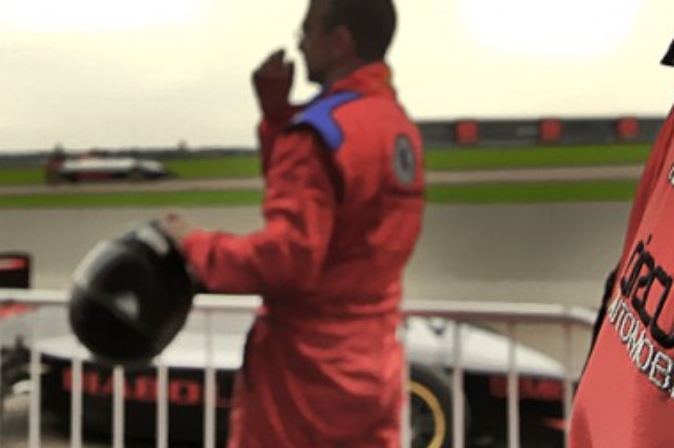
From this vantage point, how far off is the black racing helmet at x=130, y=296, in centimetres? approx. 235.5 cm
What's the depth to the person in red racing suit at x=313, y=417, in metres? approx. 2.358 m
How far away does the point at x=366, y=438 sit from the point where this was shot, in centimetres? approx. 246.2 cm
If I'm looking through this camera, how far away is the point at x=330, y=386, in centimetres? approx. 236.8 cm
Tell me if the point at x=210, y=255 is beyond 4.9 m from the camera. no
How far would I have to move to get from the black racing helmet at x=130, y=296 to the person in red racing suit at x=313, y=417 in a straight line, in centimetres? approx. 40.9 cm
